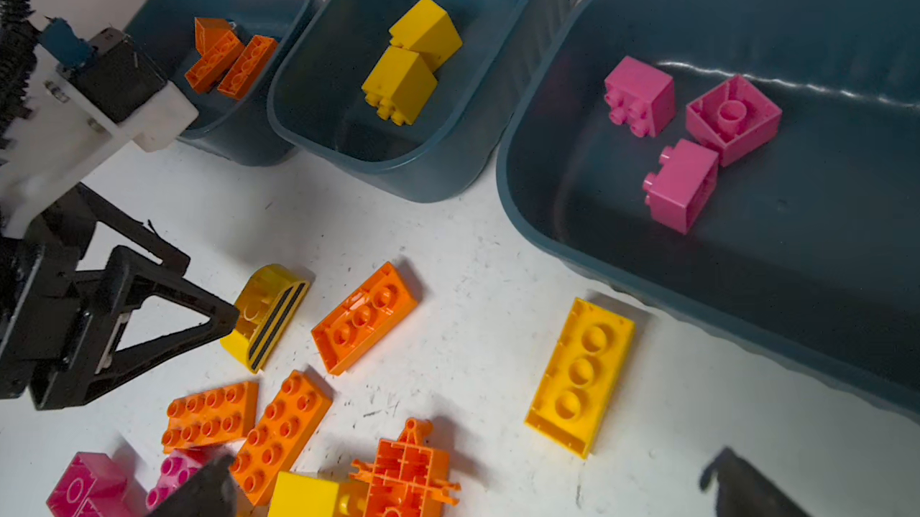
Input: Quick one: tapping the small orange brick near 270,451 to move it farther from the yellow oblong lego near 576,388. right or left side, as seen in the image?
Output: Right
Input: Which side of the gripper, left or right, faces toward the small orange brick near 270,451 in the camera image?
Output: Left
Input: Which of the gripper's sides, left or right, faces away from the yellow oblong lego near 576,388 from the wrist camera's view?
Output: Left
